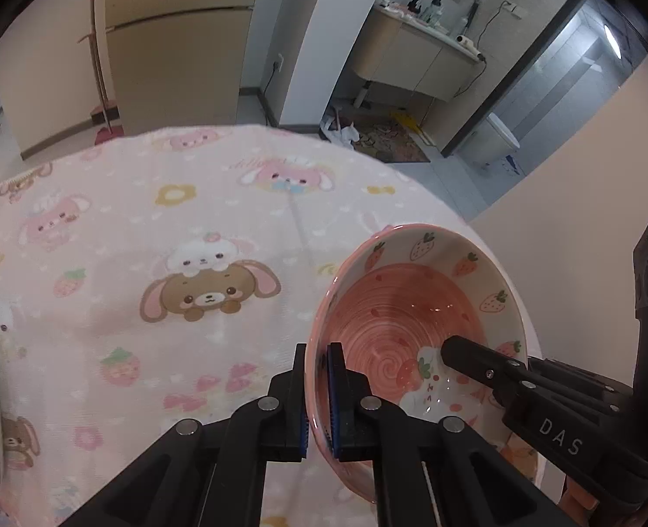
When you look at this picture and think about how far things are from the camera, which would you say is nearer, the spot at pixel [256, 113] or the spot at pixel [362, 157]? spot at pixel [362, 157]
distance camera the spot at pixel [140, 356]
(Unit: inches) 5.4
distance camera the spot at pixel [337, 320]
(Unit: inches) 5.1
